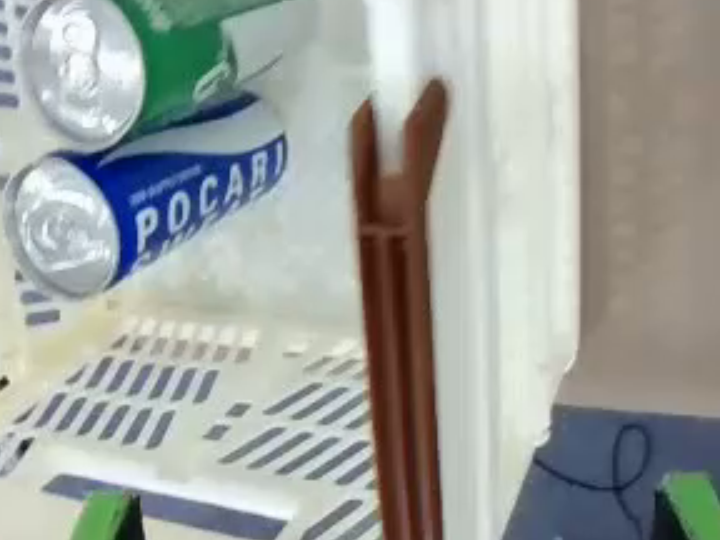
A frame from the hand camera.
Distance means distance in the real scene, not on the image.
The distance separating pixel (663, 26) and pixel (251, 211) is roughly 20.5 cm.
In this photo, of pixel (386, 163) and pixel (716, 221), the more distant one is pixel (716, 221).
By my estimate, pixel (701, 268) is 35.6 cm from the camera.
